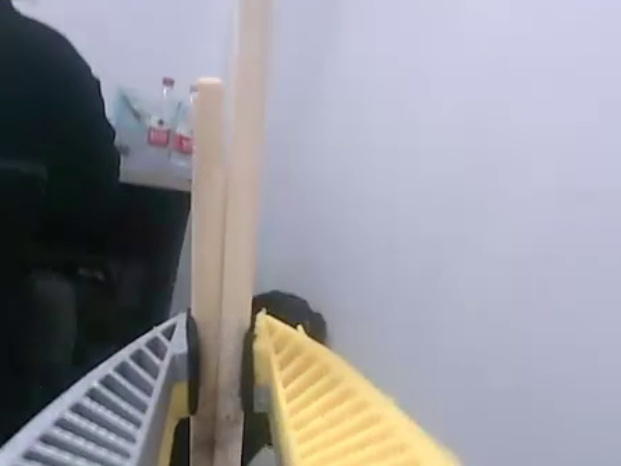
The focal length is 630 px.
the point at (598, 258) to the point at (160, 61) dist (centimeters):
85.0
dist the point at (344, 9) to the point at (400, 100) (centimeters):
21.8
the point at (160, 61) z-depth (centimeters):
113.2
